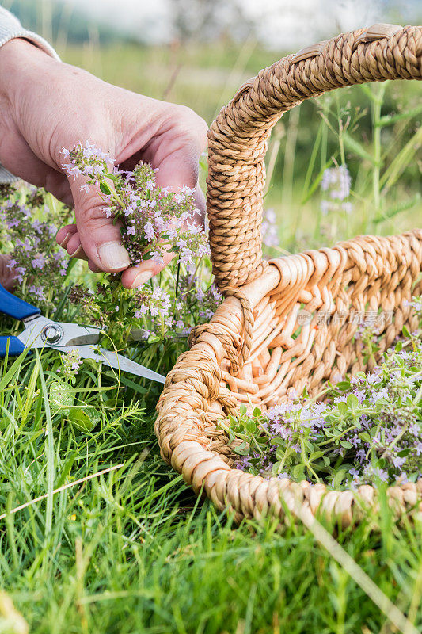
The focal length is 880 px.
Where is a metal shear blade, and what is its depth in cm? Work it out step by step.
Pixel: (79, 342)
Edge pixels: (24, 322), (165, 377)
Span in the image = sqrt((165 - 24)^2 + (377 - 322)^2) = 151 px
Real span: about 8.3 cm
Depth = focal length * real span / span in the image = 880 * 8.3 / 151 = 48.4 cm
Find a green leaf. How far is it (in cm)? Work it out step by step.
Pixel: (61, 398)
Edge pixels: (58, 380), (62, 415)
Span in the image = sqrt((62 - 58)^2 + (415 - 380)^2) = 35 px
Real span: about 1.8 cm
Depth = focal length * real span / span in the image = 880 * 1.8 / 35 = 45.3 cm
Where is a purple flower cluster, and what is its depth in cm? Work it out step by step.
Pixel: (142, 206)
Edge pixels: (64, 149), (205, 253)
Span in the image = sqrt((205 - 64)^2 + (253 - 149)^2) = 175 px
Real span: about 8.6 cm
Depth = focal length * real span / span in the image = 880 * 8.6 / 175 = 43.2 cm
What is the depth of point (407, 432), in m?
0.400
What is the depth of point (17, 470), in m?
0.407
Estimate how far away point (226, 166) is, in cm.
46.2
